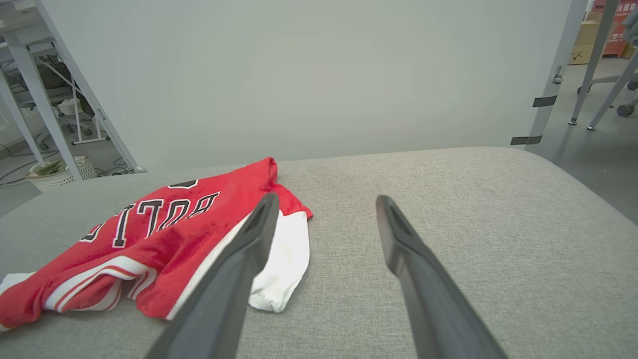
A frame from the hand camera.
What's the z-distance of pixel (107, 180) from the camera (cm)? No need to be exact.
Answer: Around 52 cm.
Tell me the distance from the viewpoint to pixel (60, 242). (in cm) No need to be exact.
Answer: Around 35 cm.
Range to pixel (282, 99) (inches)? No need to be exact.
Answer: Around 25 in.
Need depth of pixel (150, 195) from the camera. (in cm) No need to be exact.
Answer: Around 32 cm.
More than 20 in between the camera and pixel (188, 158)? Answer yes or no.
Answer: Yes.
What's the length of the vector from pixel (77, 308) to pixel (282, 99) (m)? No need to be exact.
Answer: Around 0.54 m.
